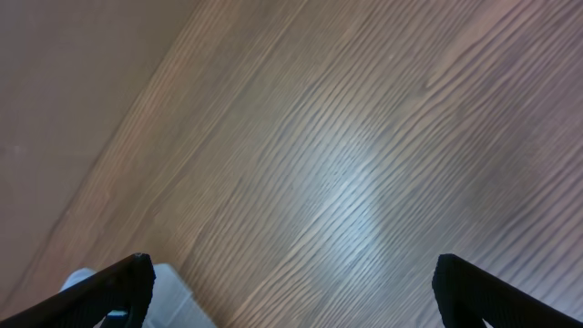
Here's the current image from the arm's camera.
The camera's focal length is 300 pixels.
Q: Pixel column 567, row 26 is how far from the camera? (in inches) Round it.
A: 12
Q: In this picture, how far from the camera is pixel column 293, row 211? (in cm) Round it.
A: 40
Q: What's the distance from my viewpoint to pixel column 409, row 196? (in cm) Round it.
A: 35
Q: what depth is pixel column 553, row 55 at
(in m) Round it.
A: 0.31
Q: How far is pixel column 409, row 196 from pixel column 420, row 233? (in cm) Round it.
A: 4
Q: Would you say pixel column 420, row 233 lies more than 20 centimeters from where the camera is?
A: Yes.
